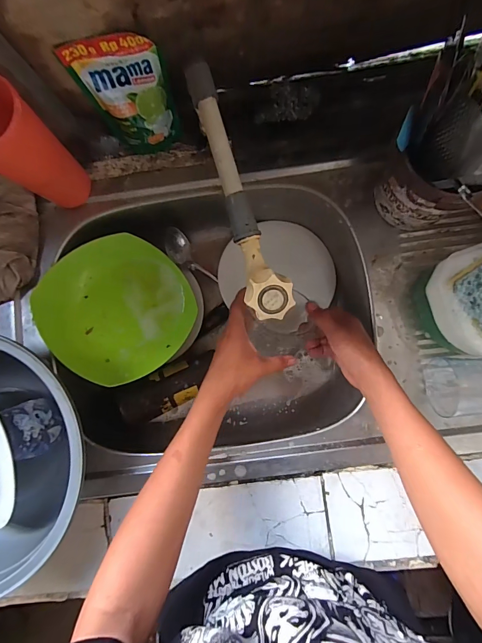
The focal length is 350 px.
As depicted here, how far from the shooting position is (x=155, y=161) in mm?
537

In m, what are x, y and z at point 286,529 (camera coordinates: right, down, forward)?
(0.061, 0.283, 0.477)

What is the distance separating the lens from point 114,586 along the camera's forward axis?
0.996ft

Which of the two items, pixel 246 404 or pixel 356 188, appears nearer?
pixel 356 188

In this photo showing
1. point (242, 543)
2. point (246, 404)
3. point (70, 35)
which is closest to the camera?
point (70, 35)

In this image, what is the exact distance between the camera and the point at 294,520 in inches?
18.77

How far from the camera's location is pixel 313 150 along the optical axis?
503 millimetres

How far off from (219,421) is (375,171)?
1.373 ft

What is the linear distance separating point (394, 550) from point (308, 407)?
0.22 m

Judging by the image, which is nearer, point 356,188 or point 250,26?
point 250,26

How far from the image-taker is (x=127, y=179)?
530 millimetres

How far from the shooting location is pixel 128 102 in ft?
1.51

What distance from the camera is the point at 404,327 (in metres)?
0.50

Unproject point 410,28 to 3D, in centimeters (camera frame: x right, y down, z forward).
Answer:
(23.0, -39.7, 47.5)

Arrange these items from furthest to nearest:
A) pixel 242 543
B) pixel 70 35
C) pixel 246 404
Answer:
pixel 246 404
pixel 242 543
pixel 70 35

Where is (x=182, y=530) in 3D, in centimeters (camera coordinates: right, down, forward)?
(-6.1, 21.6, 36.2)

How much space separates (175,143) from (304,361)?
408 mm

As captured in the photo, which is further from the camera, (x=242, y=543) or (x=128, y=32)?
(x=242, y=543)

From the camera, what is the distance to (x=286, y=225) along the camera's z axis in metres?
0.61

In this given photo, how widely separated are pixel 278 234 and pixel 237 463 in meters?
0.39

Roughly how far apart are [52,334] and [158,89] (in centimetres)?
36.7

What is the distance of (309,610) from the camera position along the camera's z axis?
276 millimetres

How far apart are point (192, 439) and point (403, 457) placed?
0.23 m
